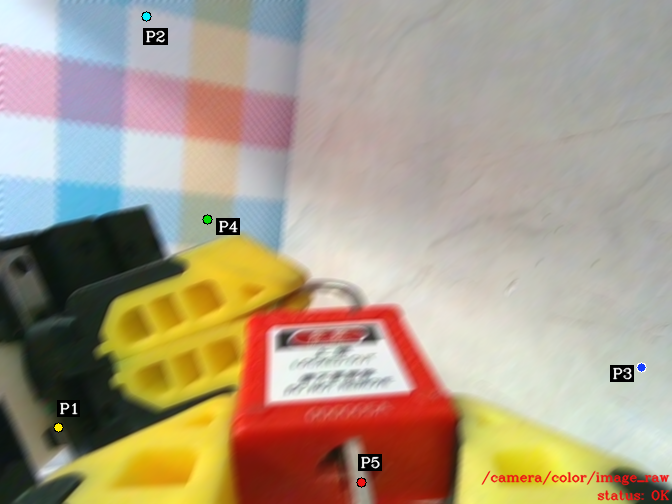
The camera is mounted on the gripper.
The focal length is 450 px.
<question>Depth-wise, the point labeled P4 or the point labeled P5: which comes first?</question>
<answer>Between the point labeled P4 and the point labeled P5, the one closer to the camera is the point labeled P5.</answer>
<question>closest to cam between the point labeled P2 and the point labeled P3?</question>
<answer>Of the point labeled P3 and the point labeled P2, the one nearer the lens is the point labeled P3.</answer>
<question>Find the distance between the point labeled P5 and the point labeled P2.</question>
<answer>Going straight from the point labeled P5 to the point labeled P2 covers 29.5 inches.</answer>
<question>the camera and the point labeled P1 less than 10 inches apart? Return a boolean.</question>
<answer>true</answer>
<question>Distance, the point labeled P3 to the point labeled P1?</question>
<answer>distance from the point labeled P3 to the point labeled P1 is roughly 9.7 inches</answer>
